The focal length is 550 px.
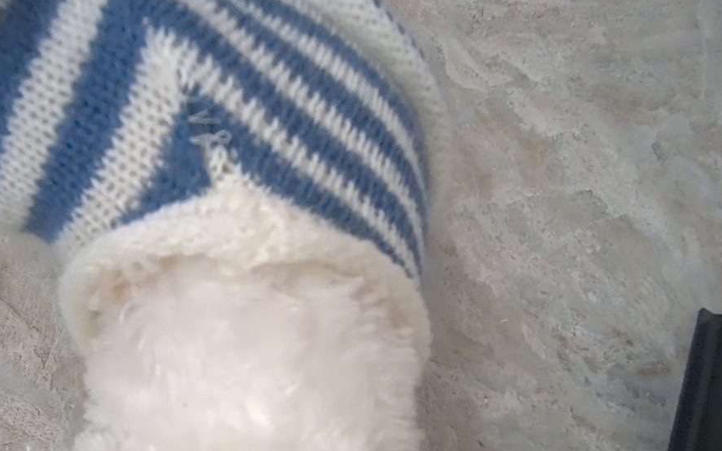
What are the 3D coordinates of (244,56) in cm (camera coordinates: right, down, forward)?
(-2.3, -3.0, 11.1)

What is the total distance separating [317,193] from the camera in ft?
0.363

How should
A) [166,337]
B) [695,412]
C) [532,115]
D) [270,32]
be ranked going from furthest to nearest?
[532,115]
[695,412]
[270,32]
[166,337]

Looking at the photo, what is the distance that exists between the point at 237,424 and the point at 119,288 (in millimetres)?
35

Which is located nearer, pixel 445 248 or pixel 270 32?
pixel 270 32

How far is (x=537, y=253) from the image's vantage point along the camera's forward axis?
31.7 cm

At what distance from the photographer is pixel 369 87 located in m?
0.130

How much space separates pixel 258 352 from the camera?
0.097 metres

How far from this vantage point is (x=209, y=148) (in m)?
0.101

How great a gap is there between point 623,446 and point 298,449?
238mm

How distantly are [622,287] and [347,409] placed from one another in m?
0.261

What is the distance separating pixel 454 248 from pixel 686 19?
0.847 feet

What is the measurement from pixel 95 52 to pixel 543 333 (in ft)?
0.824

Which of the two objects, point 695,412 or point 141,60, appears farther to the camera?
point 695,412

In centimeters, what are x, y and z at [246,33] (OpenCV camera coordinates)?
(-2.3, -3.4, 11.4)

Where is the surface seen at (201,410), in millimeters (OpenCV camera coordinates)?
(-28, 30, 91)

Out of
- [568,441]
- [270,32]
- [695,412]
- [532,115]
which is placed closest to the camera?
[270,32]

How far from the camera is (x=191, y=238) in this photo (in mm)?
98

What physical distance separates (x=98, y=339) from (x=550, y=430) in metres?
0.229

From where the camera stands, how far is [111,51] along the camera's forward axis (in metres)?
0.097

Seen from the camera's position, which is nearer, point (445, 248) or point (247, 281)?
point (247, 281)

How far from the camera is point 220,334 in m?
0.096

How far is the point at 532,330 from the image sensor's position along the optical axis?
293 millimetres
